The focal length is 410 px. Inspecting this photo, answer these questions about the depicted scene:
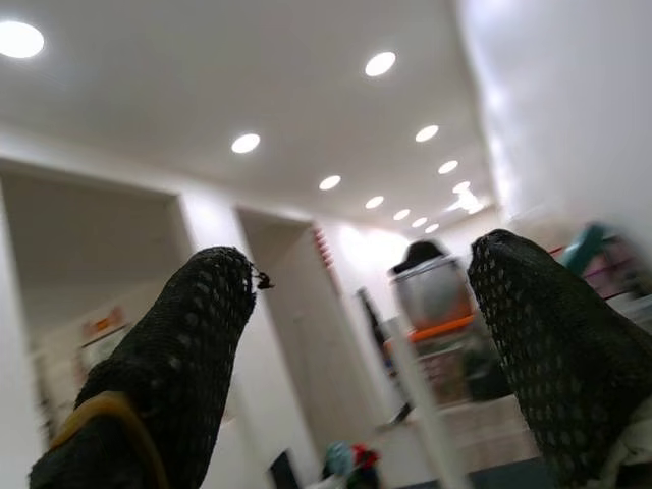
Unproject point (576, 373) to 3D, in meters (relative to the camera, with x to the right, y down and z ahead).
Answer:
(0.037, 0.019, 0.061)

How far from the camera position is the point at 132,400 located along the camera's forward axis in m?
0.071

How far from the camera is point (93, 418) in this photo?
69mm

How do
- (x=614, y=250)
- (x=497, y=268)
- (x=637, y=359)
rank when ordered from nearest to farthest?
1. (x=637, y=359)
2. (x=497, y=268)
3. (x=614, y=250)

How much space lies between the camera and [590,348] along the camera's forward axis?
0.060 metres

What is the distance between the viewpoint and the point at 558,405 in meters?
0.064

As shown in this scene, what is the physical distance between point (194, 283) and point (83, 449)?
0.103 feet

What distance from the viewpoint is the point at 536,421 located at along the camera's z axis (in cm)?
7.2

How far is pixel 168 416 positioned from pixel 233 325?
21 mm

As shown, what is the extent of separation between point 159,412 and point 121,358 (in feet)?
0.040

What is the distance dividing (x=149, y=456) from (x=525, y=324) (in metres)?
0.069

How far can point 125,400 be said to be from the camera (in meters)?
0.071

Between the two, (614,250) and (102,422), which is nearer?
(102,422)

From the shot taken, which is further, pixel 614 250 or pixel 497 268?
pixel 614 250

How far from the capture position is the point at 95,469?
6.6 cm

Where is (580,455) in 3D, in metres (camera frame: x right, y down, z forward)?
(0.038, 0.032, 0.062)

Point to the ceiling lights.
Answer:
[246,143]

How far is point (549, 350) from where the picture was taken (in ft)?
0.218
